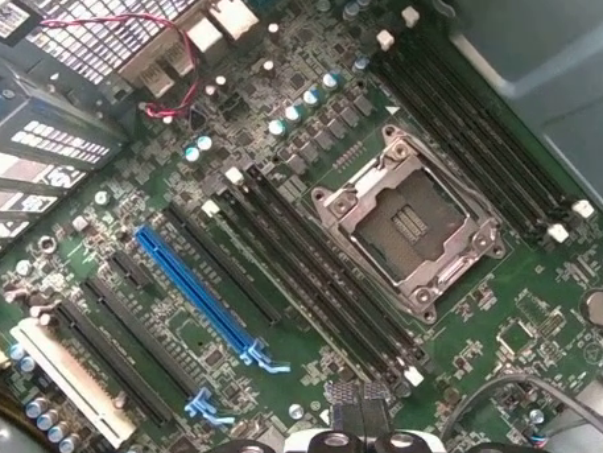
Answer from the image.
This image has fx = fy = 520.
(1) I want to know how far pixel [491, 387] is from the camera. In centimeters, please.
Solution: Approximately 29.7 centimeters.
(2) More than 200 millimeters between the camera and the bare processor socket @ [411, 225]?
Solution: Yes.
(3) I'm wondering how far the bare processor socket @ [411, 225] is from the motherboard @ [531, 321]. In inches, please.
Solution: They're about 3.6 inches apart.
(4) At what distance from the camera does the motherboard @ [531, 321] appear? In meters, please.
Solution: 0.304 meters or so.
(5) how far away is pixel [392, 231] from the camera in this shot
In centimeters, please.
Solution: Roughly 30.2 centimeters from the viewpoint.
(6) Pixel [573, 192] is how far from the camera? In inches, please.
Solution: Approximately 11.9 inches.
